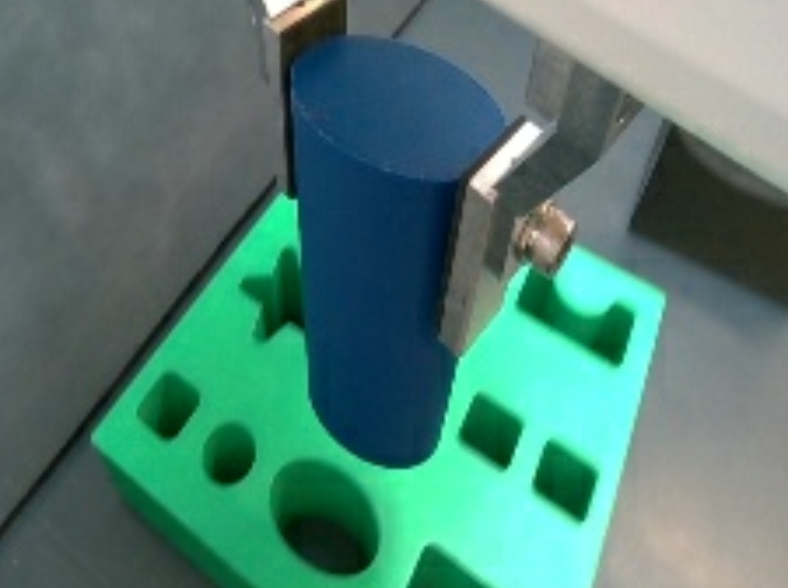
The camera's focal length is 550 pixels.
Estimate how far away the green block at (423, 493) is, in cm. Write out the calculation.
Physical span: about 24.0 cm
Edge pixels: (112, 410), (603, 541)
Span in pixels = sqrt((603 - 112)^2 + (541 - 410)^2) = 508 px
Distance from the camera = focal length * physical span / span in pixels = 550 * 24.0 / 508 = 26.0 cm
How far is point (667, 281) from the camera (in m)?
0.39
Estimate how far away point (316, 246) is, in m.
0.14
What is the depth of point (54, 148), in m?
0.32
